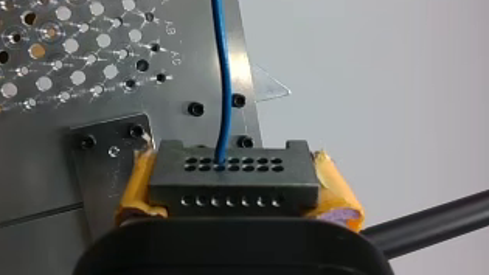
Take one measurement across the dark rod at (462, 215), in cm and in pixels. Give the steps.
Physical size ≈ 2.9 cm
Edge pixels: (457, 199), (468, 231)
Size in the image = √((468 - 457)² + (231 - 199)²) = 34 px
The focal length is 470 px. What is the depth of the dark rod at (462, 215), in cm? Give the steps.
Distance = focal length × physical size / size in the image = 470 × 2.9 / 34 = 40.1 cm
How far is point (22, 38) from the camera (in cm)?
28.2
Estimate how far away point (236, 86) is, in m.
0.320
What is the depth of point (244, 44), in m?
0.317
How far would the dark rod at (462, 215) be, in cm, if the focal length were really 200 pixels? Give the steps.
Distance = focal length × physical size / size in the image = 200 × 2.9 / 34 = 17.1 cm
